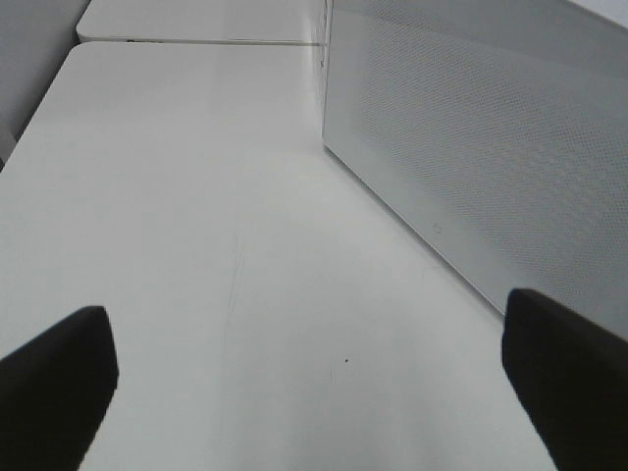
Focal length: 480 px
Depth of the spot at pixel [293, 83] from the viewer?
62.5 cm

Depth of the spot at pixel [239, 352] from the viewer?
37.9 cm

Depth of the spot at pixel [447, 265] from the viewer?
43.2 cm

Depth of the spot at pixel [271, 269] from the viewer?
43.3 cm

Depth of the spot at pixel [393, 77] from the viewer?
38.1 cm

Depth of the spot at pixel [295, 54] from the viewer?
67.2 cm

